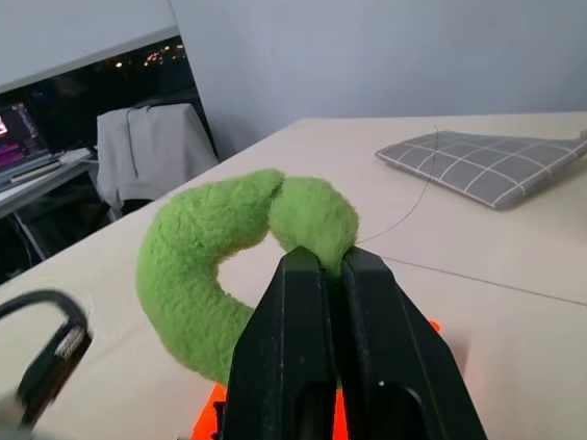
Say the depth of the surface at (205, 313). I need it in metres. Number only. 0.098
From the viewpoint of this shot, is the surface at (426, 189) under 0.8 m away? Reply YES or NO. YES
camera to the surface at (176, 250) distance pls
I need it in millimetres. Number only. 105
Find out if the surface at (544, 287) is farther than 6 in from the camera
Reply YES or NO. YES
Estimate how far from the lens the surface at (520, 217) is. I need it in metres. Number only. 0.369
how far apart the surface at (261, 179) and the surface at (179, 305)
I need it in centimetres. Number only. 3.9
